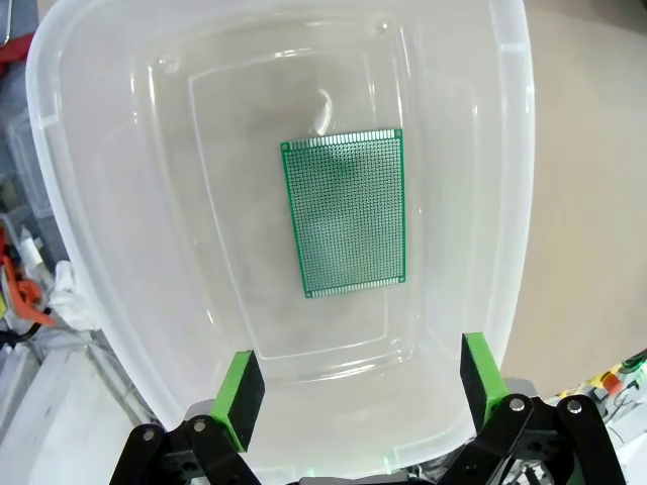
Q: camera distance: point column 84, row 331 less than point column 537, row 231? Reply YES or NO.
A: NO
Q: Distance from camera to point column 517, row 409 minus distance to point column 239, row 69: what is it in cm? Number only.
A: -11.3
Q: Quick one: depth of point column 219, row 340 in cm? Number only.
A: 29.8
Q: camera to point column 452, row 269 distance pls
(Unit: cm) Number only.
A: 24.8
